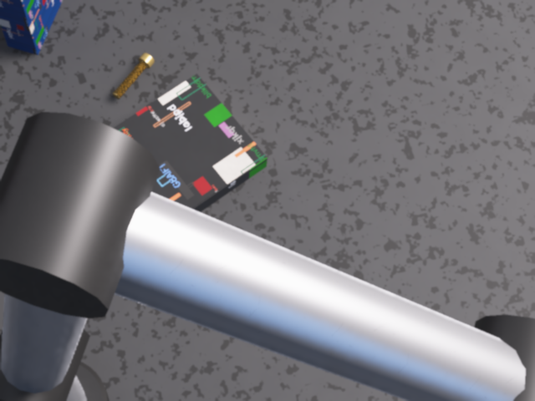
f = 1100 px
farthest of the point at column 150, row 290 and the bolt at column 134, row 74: The bolt at column 134, row 74
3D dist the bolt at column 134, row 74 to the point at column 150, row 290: 691 mm
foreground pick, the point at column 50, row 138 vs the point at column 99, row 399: The point at column 50, row 138
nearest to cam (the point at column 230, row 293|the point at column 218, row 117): The point at column 230, row 293
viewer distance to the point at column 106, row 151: 506 mm
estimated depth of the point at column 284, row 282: 557 mm
